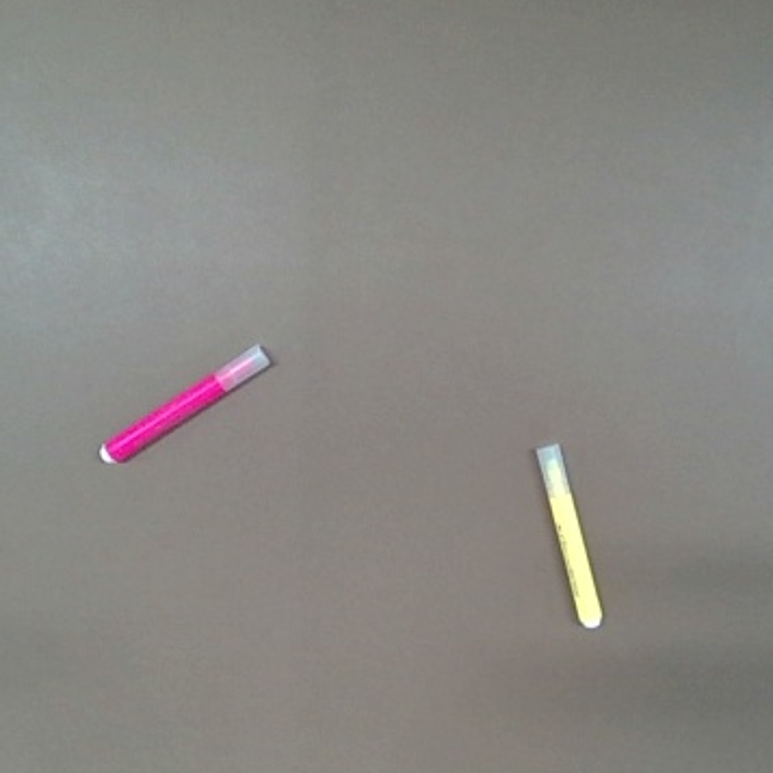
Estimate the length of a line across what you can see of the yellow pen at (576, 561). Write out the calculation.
Actual size ≈ 13.3 cm
Edge pixels: (548, 447), (592, 625)
Size in pixels = sqrt((592 - 548)^2 + (625 - 447)^2) = 183 px
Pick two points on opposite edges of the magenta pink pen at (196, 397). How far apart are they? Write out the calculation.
Actual size ≈ 13.5 cm
Edge pixels: (102, 459), (263, 354)
Size in pixels = sqrt((263 - 102)^2 + (459 - 354)^2) = 192 px
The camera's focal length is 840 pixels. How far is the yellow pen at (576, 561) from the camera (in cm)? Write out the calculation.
Depth = focal length * actual size / size in pixels = 840 * 13.3 / 183 = 61.0 cm
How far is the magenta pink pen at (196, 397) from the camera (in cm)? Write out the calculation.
Depth = focal length * actual size / size in pixels = 840 * 13.5 / 192 = 59.1 cm
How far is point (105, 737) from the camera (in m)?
0.627
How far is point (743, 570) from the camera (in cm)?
59.5
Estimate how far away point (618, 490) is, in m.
0.586
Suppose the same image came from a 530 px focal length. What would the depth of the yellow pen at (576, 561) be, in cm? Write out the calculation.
Depth = focal length * actual size / size in pixels = 530 * 13.3 / 183 = 38.5 cm
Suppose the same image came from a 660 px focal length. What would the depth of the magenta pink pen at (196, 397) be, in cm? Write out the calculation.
Depth = focal length * actual size / size in pixels = 660 * 13.5 / 192 = 46.4 cm
